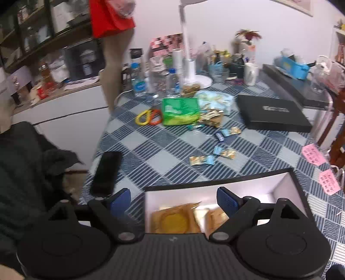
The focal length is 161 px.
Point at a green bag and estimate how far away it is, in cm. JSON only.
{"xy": [180, 111], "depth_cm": 55.0}
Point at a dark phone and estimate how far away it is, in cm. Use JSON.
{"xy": [105, 172], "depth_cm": 44.0}
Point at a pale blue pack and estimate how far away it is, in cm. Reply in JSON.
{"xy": [216, 101], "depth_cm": 58.7}
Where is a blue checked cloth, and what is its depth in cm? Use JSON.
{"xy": [155, 159], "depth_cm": 47.6}
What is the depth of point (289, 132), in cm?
51.4
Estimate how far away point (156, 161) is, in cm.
47.0
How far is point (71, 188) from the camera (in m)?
1.19
